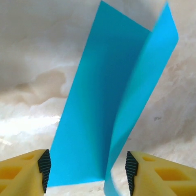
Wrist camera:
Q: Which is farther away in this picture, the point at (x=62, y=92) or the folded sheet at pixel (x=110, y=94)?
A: folded sheet at pixel (x=110, y=94)
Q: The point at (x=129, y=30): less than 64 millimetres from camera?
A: No
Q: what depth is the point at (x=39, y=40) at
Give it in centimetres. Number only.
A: 11.5
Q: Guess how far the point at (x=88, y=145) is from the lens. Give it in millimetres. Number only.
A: 180
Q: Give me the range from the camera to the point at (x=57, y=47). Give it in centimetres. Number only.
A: 12.4
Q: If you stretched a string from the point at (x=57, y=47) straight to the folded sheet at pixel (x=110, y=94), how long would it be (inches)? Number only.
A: 2.8
